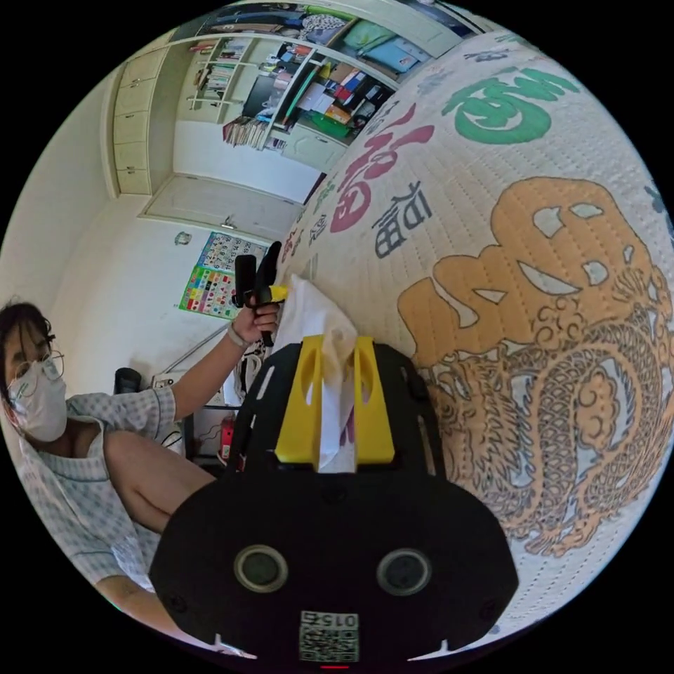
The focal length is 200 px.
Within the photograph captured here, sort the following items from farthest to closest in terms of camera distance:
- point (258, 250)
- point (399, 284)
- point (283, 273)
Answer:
point (258, 250) → point (283, 273) → point (399, 284)

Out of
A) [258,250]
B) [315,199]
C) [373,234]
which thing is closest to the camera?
[373,234]

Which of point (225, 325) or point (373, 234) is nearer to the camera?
point (373, 234)

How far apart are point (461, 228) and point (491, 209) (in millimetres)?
24

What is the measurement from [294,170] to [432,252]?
9.164 ft

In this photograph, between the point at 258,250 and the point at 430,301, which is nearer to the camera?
the point at 430,301

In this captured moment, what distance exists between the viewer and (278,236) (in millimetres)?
2156

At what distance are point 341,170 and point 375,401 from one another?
17.71 inches

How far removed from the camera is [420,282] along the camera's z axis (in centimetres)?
12.4

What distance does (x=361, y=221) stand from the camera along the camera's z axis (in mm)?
204

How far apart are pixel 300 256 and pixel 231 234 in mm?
2091

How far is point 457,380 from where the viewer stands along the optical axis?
9.0 cm

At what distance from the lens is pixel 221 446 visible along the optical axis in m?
1.206

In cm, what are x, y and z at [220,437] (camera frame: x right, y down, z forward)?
(-98.0, 79.2, 135.1)

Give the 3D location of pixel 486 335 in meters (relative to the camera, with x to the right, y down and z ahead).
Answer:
(0.074, -0.003, 0.082)

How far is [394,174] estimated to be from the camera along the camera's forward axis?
16.1 cm

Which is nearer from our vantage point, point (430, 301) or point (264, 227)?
point (430, 301)

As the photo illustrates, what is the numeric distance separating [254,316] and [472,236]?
1.270ft

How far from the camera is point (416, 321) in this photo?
4.83 inches

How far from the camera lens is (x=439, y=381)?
99 mm

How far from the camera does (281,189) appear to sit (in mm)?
2139

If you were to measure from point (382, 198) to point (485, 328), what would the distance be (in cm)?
17.6

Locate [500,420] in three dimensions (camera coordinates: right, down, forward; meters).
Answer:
(0.073, 0.035, 0.066)
